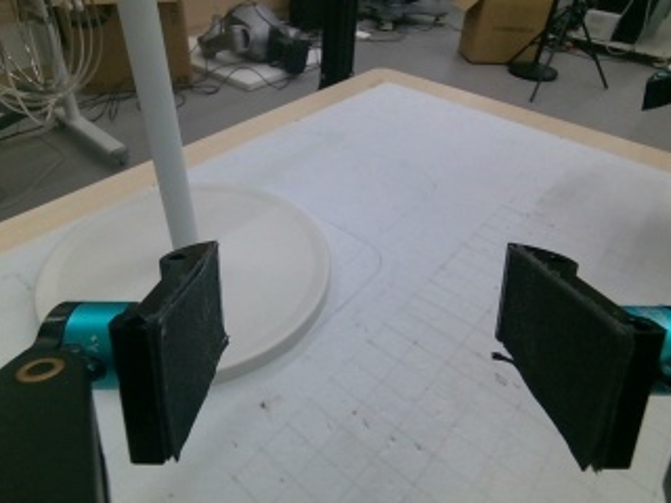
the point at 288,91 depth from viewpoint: 227.7 centimetres
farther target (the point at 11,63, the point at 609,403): The point at 11,63
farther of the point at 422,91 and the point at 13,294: The point at 422,91
